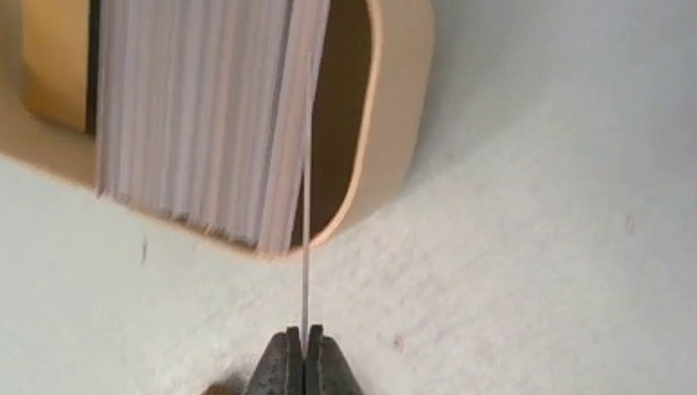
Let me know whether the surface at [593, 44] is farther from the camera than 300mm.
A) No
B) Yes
A
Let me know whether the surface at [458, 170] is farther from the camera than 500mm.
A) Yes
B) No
B
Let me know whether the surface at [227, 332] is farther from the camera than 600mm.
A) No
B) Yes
A
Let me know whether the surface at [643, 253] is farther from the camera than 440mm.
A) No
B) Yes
A
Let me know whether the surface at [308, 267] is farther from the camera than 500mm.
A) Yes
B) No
B
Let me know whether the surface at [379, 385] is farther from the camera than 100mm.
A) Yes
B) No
A
